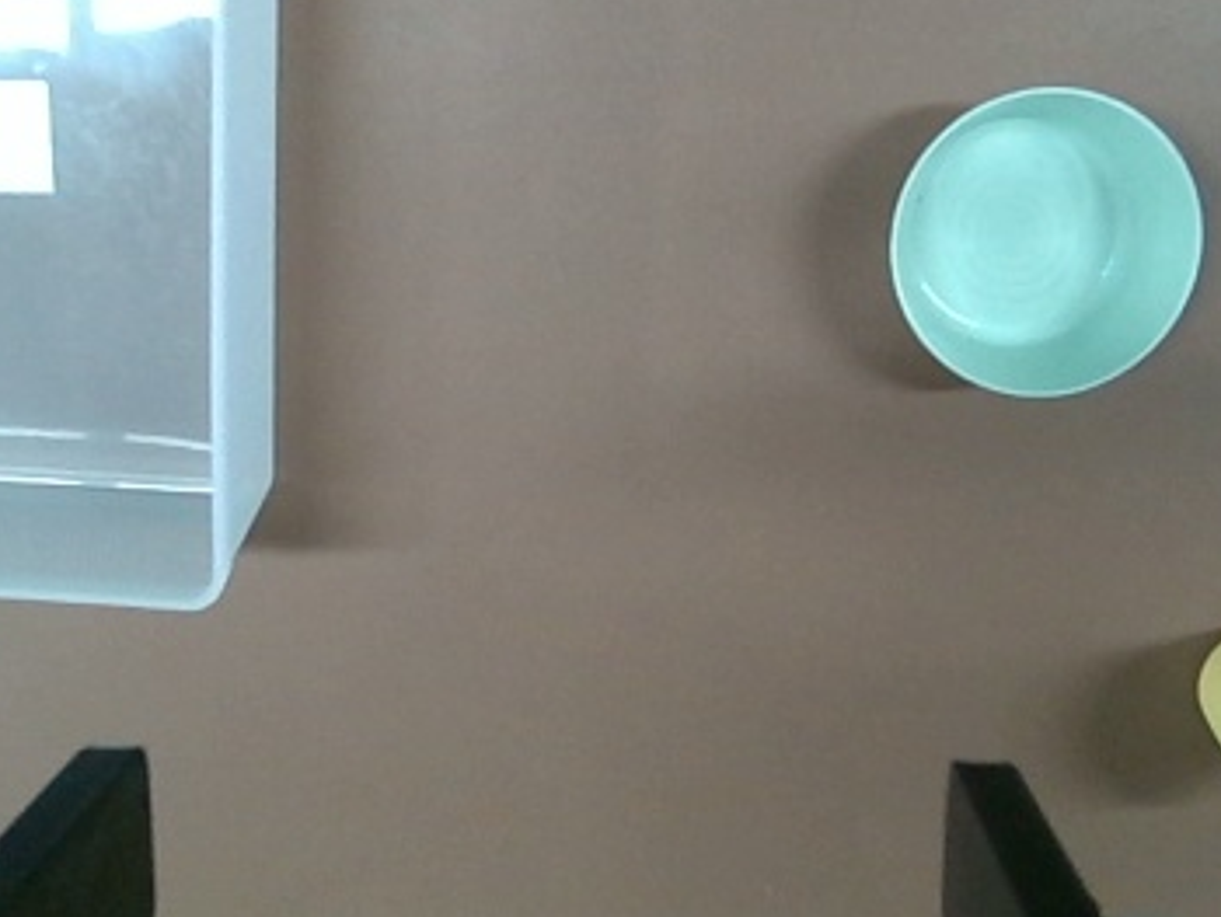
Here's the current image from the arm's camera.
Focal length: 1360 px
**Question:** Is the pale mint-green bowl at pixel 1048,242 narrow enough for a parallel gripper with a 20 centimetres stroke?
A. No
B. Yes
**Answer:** B.

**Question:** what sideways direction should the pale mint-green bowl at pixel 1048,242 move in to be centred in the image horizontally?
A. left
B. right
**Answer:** A.

